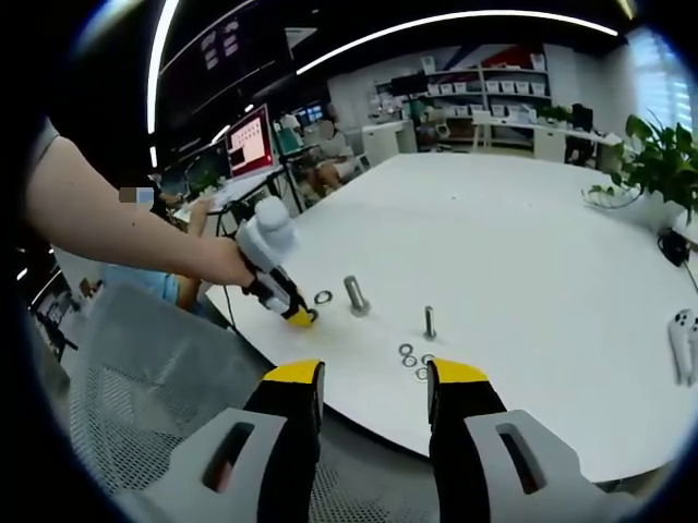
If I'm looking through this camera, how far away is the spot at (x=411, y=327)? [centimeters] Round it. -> 32 cm
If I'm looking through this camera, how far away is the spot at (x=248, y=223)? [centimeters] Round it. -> 25 cm
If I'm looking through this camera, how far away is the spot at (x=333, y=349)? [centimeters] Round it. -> 32 cm
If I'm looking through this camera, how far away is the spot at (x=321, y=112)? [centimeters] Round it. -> 466 cm
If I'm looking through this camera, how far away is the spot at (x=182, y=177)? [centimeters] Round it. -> 370 cm
